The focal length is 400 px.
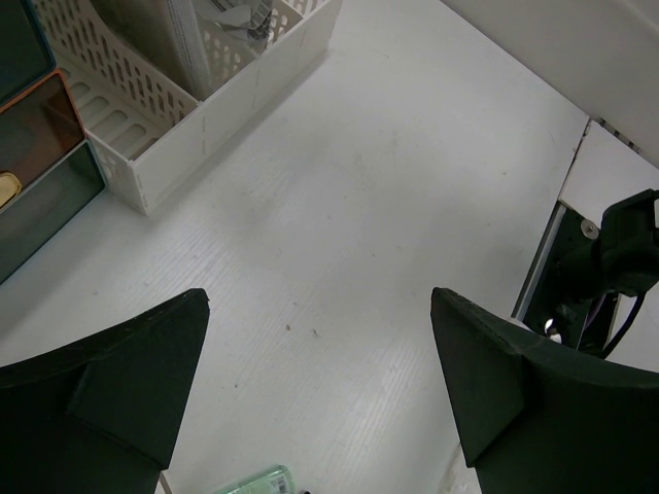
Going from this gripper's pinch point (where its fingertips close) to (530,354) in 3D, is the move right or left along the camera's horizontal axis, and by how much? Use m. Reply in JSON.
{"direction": "right", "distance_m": 0.047}

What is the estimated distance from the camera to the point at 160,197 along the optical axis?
381 millimetres

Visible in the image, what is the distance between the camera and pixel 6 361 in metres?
0.314

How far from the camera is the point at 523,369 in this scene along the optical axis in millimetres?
78

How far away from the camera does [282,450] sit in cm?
35.0

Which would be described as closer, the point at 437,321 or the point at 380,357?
the point at 437,321

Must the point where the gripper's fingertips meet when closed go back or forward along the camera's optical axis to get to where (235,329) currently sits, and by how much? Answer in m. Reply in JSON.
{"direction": "forward", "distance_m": 0.224}

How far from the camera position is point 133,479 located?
3.72 inches

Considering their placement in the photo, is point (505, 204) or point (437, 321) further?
point (505, 204)

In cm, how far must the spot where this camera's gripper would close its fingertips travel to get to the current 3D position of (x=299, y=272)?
26.3

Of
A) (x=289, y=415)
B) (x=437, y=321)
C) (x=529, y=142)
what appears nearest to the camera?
(x=437, y=321)

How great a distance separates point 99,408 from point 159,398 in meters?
0.028

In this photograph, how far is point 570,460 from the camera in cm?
6.5

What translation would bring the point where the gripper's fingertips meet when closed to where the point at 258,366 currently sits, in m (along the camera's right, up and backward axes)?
(-0.061, -0.088, -0.219)

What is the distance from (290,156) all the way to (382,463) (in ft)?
1.075

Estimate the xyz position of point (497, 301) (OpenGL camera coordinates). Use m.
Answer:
(0.193, -0.056, -0.469)

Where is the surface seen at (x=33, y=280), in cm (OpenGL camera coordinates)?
(-25.3, -2.3, -33.8)

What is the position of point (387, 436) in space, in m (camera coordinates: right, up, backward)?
(0.052, -0.174, -0.380)

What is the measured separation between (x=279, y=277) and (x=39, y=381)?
336mm

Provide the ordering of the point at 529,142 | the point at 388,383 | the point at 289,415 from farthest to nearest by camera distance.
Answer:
the point at 529,142
the point at 388,383
the point at 289,415

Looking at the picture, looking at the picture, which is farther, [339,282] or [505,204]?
[505,204]

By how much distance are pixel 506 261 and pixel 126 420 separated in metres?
0.479

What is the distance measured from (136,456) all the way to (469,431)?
0.085 m

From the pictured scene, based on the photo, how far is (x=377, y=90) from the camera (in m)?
0.527

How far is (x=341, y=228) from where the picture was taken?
0.441 metres

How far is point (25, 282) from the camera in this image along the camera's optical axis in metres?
0.335

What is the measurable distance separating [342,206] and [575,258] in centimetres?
28.3
